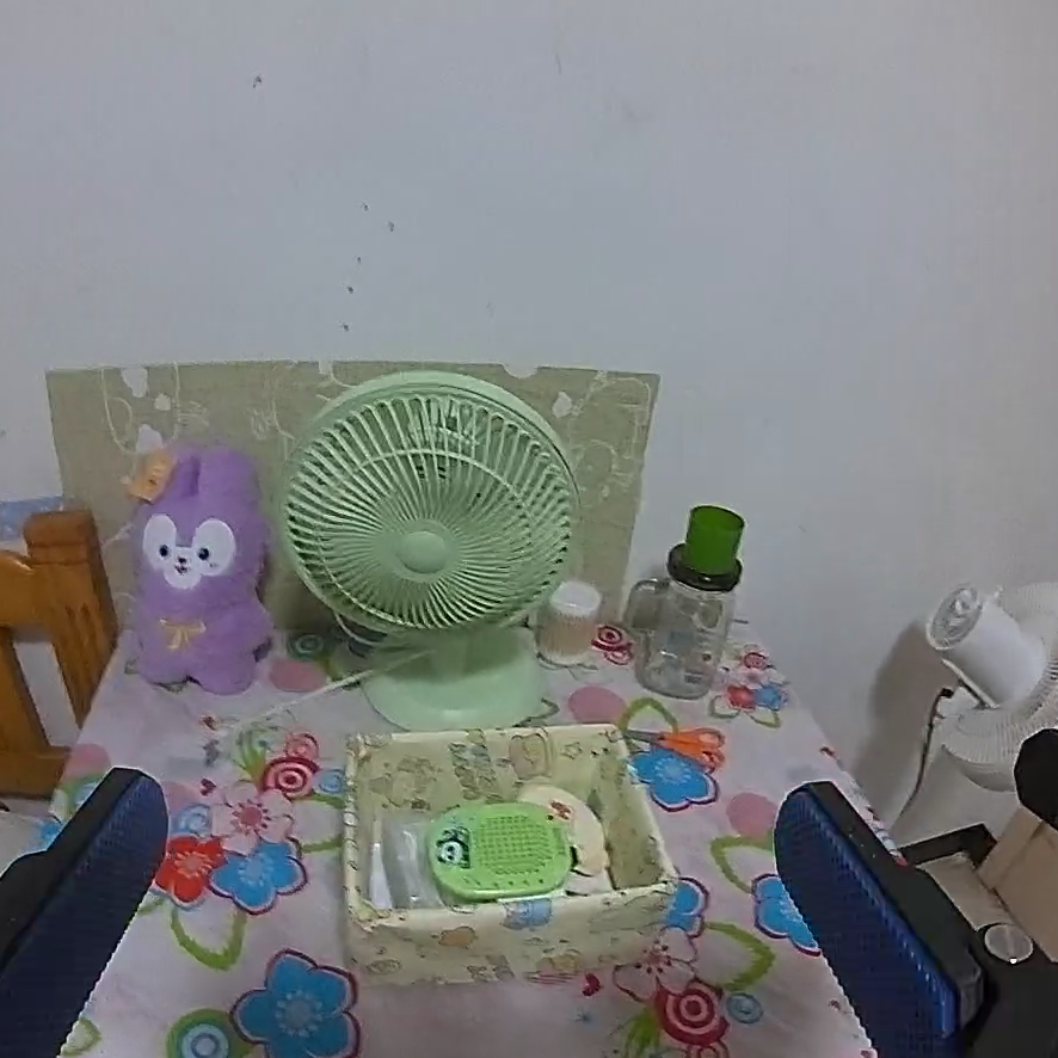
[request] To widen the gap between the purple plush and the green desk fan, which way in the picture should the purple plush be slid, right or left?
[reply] left
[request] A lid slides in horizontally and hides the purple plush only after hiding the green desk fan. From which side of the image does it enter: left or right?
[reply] right
